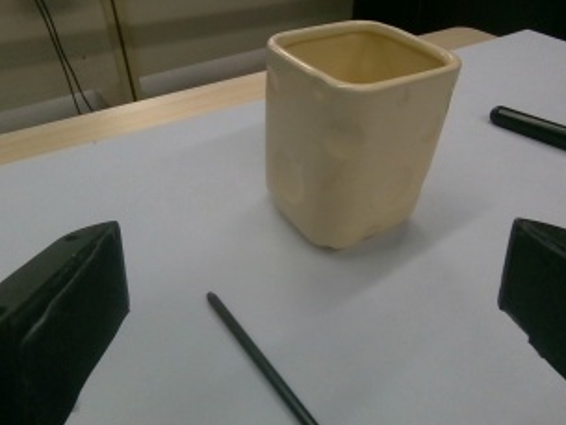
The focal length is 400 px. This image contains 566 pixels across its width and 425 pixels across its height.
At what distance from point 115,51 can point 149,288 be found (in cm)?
129.4

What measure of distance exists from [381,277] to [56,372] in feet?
0.64

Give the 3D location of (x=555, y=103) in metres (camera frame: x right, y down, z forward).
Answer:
(0.275, -0.111, 0.409)

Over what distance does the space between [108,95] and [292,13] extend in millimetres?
794

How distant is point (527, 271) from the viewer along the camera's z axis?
8.4 centimetres

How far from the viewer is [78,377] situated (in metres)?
0.07

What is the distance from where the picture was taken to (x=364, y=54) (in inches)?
9.95

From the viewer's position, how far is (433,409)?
0.18 metres

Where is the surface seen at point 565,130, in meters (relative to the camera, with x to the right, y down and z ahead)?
(0.235, -0.068, 0.339)

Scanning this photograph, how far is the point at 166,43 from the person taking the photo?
1382mm

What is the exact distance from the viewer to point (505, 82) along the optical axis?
441 mm

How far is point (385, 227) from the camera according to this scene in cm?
25.4

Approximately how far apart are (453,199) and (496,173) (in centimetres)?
5.4

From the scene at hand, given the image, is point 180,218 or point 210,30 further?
point 210,30

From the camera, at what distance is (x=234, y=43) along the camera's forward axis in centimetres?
153.8

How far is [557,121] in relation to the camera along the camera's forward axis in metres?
0.38

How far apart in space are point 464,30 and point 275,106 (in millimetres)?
549

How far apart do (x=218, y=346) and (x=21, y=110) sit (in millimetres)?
1324

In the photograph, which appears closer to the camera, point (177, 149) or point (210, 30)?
point (177, 149)

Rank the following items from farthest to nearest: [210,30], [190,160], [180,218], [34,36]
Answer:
[210,30], [34,36], [190,160], [180,218]

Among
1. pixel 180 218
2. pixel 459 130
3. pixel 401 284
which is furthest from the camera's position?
pixel 459 130

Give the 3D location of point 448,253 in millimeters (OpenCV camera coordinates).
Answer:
(103, 25, 253)
